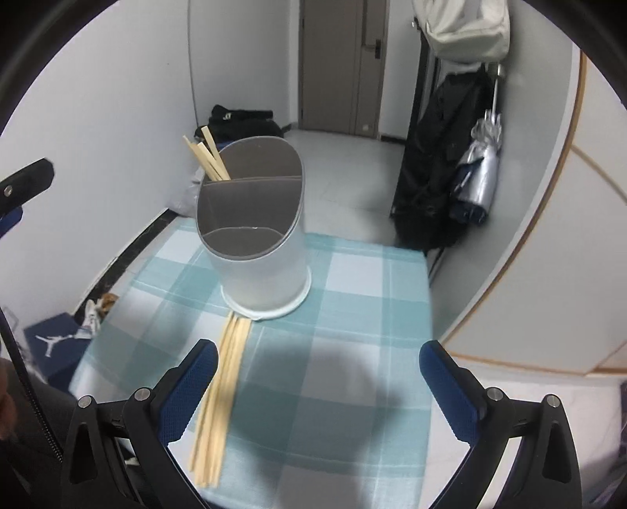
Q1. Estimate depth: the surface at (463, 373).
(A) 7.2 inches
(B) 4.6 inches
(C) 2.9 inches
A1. C

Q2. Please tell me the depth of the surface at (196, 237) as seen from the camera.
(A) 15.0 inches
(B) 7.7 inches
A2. A

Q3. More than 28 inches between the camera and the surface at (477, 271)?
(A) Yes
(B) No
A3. B

